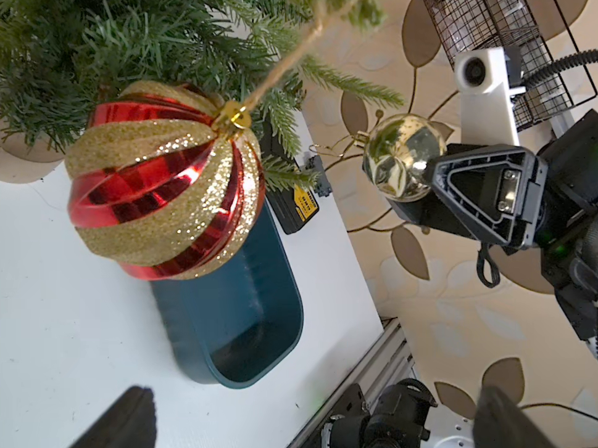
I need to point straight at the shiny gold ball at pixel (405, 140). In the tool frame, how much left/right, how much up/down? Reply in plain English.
The in-plane displacement from the gripper axis to the shiny gold ball at pixel (405, 140) amounts to 62 mm to the right and 20 mm down.
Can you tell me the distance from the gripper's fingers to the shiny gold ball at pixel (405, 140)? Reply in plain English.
Measured at the fingertips, my distance to the shiny gold ball at pixel (405, 140) is 211 mm.
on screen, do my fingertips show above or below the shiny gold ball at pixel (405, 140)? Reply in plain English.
In the photo, the fingertips are below the shiny gold ball at pixel (405, 140).
